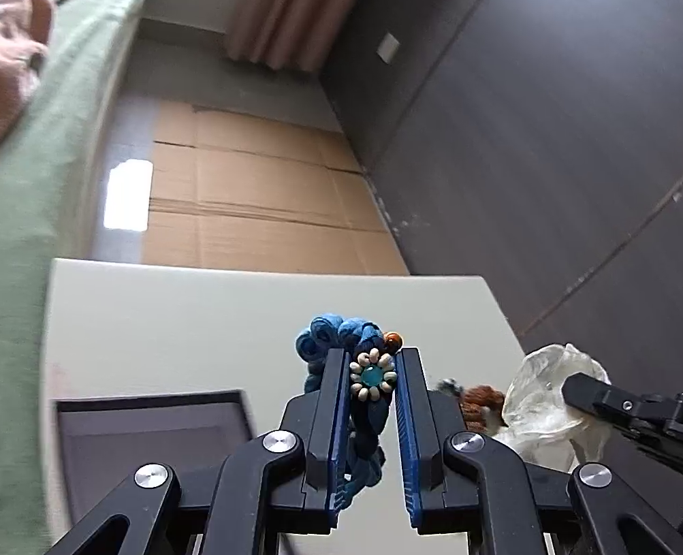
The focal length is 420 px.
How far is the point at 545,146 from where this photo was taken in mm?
777

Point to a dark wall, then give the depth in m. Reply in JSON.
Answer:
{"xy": [605, 105], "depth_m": 0.642}

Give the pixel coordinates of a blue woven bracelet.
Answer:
[363,378]

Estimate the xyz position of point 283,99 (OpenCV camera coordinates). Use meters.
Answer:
(-0.230, -0.678, 1.501)

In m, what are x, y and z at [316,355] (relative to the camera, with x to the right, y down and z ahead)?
(-0.008, 0.024, 0.129)

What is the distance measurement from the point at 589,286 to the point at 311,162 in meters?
0.93

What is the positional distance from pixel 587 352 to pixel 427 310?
0.48 metres

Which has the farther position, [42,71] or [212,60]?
[212,60]

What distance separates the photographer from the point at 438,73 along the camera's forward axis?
3.507 feet

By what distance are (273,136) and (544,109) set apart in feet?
2.83

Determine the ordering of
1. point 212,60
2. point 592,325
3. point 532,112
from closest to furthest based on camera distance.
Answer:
point 592,325, point 532,112, point 212,60

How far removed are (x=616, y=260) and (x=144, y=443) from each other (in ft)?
2.49

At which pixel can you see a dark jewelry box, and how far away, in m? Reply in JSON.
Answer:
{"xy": [148, 433], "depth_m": 0.195}

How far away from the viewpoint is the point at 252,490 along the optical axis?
0.07 metres

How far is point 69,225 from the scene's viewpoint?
14.31 inches

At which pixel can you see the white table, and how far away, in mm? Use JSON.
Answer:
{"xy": [203, 330], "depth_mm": 296}

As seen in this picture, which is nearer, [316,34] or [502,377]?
[502,377]

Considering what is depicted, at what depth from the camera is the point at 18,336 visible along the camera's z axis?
222 mm

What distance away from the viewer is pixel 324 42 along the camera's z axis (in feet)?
5.03

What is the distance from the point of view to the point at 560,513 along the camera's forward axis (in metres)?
0.06

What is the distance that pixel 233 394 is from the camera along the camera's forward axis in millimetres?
214
